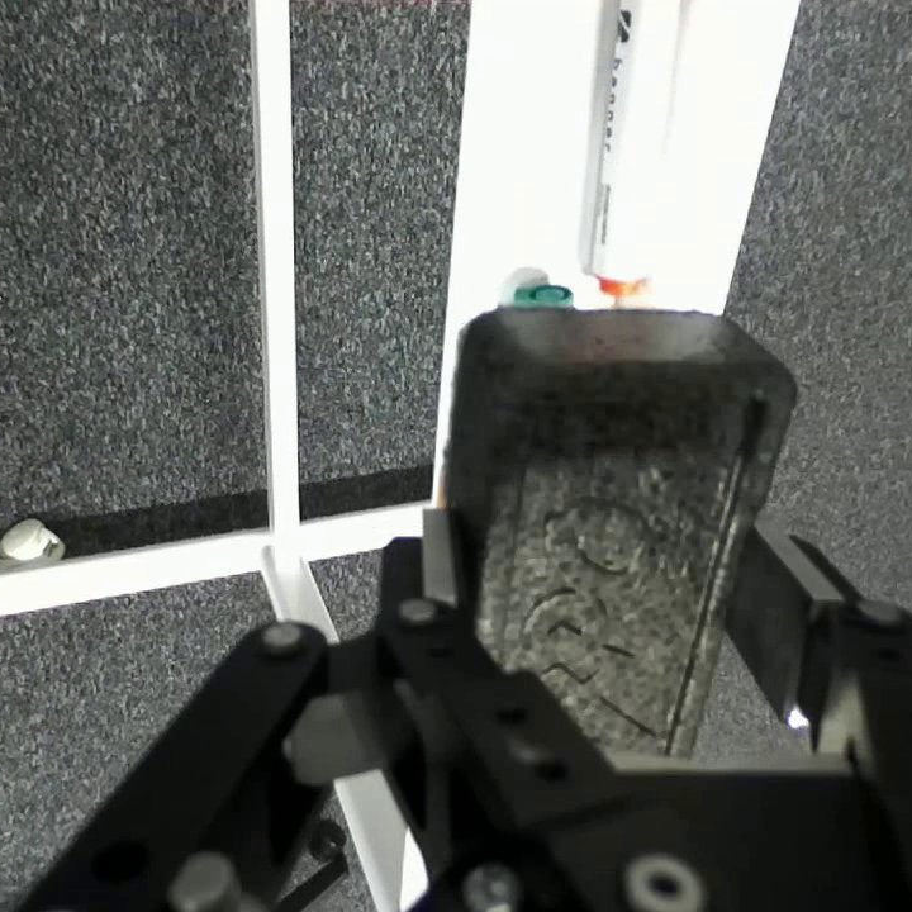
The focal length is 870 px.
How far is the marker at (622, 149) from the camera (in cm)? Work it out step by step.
Physical size ≈ 2.2 cm
Opposite edges: (590, 146), (663, 154)
Apparent size = sqrt((663 - 590)^2 + (154 - 146)^2) = 73 px
Depth = focal length * physical size / apparent size = 870 * 2.2 / 73 = 26.2 cm
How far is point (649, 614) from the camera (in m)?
0.148
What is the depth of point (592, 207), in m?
0.270
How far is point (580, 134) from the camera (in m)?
0.258
